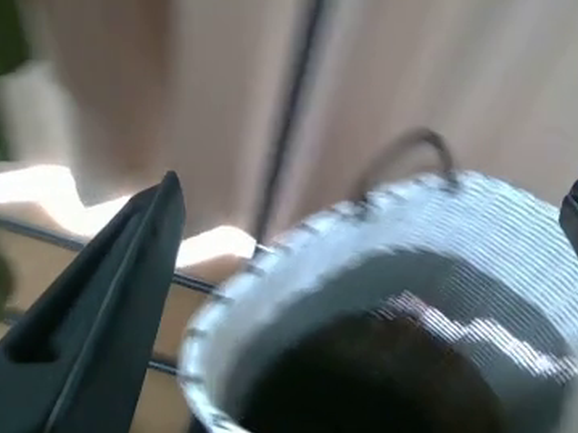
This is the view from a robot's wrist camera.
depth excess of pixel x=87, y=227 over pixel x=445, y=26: 31.2 cm.
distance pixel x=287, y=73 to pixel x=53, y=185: 50.5 cm.
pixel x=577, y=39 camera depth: 62.4 cm.
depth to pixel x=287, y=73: 73.5 cm.
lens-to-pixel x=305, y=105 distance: 76.7 cm.
